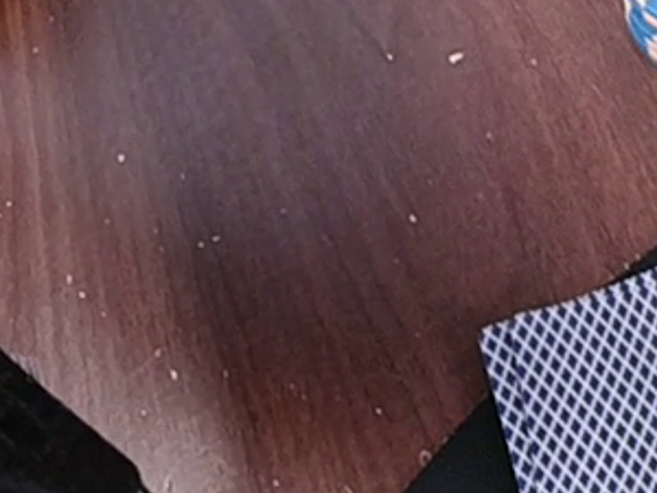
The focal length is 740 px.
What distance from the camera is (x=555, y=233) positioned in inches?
7.48

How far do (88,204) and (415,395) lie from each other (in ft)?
0.471

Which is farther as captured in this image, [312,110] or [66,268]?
[66,268]

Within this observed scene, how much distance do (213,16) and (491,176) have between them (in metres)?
0.126

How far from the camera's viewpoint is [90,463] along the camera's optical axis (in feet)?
0.334

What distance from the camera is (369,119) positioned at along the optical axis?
22.4cm

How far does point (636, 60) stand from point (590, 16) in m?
0.020

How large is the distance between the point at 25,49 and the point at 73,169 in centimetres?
8.4

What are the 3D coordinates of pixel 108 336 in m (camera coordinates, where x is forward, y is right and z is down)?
(0.243, -0.074, 0.030)

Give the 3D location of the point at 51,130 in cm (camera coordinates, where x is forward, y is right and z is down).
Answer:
(28.8, -11.2, -4.9)

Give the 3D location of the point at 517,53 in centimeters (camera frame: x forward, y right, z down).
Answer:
(20.9, 5.6, -5.7)

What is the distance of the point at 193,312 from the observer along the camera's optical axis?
23.1 centimetres

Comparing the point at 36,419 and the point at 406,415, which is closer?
the point at 36,419

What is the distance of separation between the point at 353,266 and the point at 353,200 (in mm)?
20

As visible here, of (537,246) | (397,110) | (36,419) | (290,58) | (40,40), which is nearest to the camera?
(36,419)

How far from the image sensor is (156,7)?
0.925 ft

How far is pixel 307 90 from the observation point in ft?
0.778

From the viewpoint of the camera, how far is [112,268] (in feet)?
0.824

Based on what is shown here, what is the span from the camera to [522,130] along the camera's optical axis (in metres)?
0.203

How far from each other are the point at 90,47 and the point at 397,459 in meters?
0.209

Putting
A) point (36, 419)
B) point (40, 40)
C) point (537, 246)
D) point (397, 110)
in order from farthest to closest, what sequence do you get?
point (40, 40), point (397, 110), point (537, 246), point (36, 419)

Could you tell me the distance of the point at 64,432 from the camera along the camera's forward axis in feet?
0.345

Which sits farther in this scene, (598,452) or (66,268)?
(66,268)
